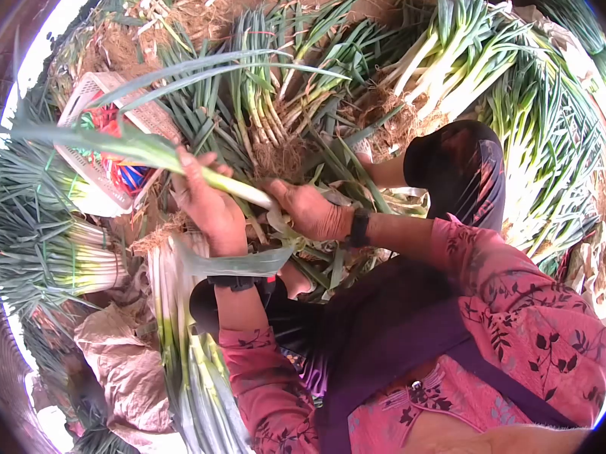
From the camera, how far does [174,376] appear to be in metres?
0.47

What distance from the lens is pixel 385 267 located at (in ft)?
1.50

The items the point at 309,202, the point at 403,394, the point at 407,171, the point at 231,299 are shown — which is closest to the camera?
the point at 403,394

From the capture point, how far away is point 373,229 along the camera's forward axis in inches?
13.13

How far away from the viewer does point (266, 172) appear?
741mm

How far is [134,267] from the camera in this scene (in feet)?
3.40

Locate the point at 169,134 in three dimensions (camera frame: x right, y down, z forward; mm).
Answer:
(-533, -367, 761)

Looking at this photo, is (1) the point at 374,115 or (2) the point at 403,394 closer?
(2) the point at 403,394

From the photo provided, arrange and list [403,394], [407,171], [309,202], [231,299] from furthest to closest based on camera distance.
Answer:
[407,171], [309,202], [231,299], [403,394]

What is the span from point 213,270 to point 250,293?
2.69 inches

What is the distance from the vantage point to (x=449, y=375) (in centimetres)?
16.4

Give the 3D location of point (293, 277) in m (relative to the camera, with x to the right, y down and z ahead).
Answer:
(-0.030, 0.156, 0.711)

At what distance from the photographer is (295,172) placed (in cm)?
72.7

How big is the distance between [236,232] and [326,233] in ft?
0.45

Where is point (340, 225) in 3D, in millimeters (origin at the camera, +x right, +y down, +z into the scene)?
(57, -3, 352)

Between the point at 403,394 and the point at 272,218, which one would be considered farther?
the point at 272,218

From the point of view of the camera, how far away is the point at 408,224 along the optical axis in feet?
1.06

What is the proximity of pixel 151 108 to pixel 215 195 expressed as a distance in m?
0.82

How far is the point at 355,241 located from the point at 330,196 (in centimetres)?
34.3

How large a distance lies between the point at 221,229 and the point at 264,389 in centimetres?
22.8

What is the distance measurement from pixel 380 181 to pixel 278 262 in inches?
18.22

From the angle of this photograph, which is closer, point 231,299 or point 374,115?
point 231,299

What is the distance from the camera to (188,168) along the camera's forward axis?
0.861ft
